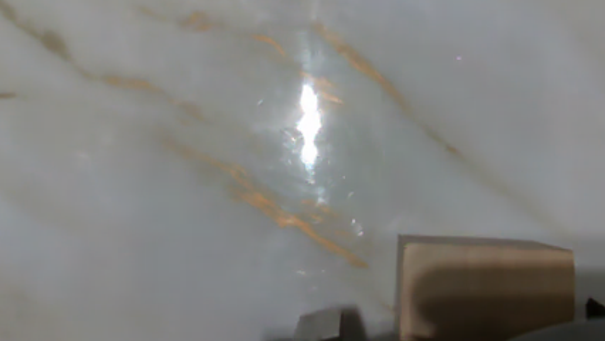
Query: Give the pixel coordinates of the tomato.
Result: I'd need a view that shows the tomato, and this one doesn't.
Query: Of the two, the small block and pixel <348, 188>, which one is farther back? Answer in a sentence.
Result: Of the small block and pixel <348, 188>, the one sitting further away is pixel <348, 188>.
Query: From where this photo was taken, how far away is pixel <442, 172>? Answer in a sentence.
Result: The distance from the camera to pixel <442, 172> is 23.1 centimetres.
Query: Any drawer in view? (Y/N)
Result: N
